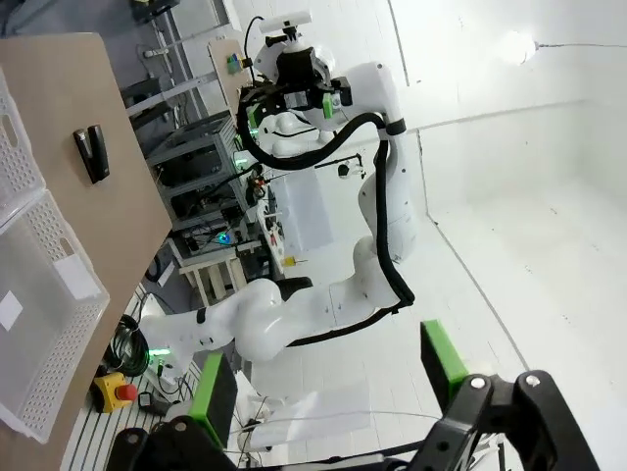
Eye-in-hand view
The depth at pixel (591, 248) is 2.72 metres.
Measured from the camera, pixel (232, 31) is 3.11 metres away.
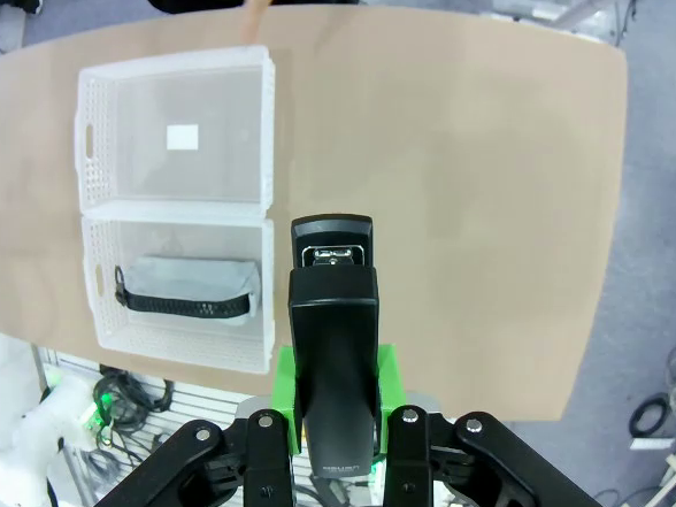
The depth at pixel (270, 306) is 0.53 metres.
Measured from the camera, pixel (267, 266) is 0.52 metres away.
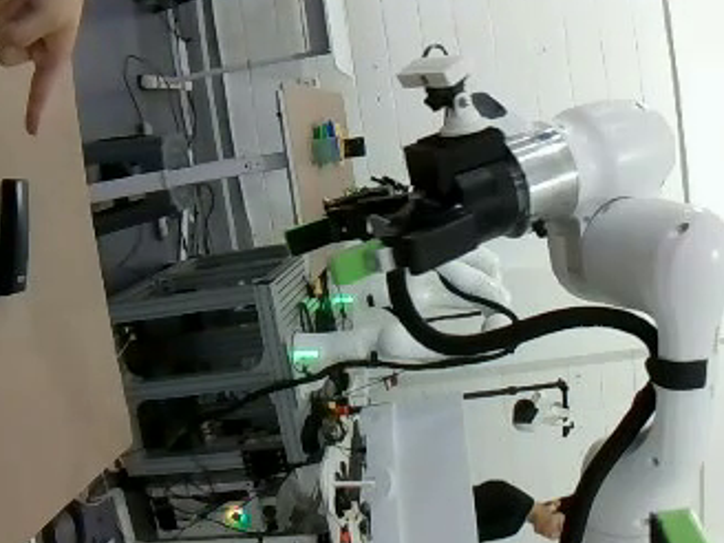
The depth at pixel (603, 122) is 0.63 metres.
Measured from the camera, pixel (104, 519) is 2.59 metres away.
